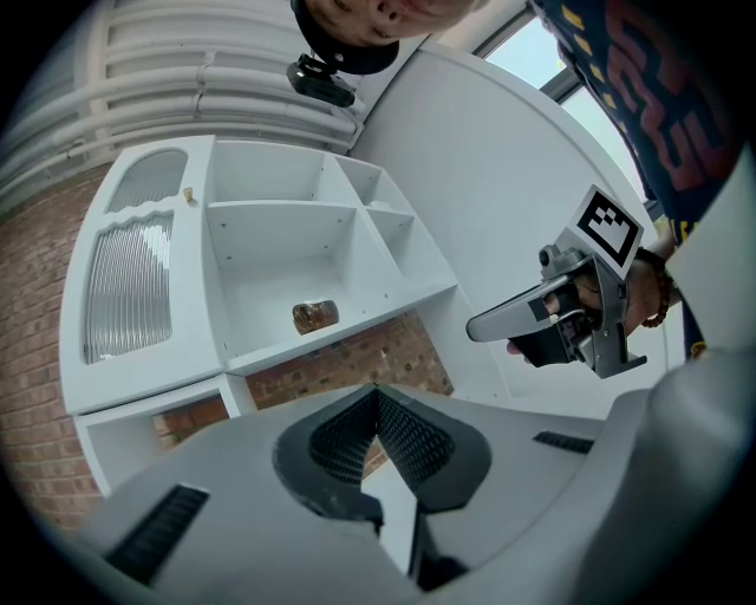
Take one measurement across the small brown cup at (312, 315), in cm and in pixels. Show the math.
Actual size ≈ 9.4 cm
Endpoints: (293, 322), (335, 308)
Size in pixels = √((335 - 293)² + (322 - 308)²) = 44 px
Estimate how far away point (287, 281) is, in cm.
53.4
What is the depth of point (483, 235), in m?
0.776
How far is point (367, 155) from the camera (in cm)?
118.6
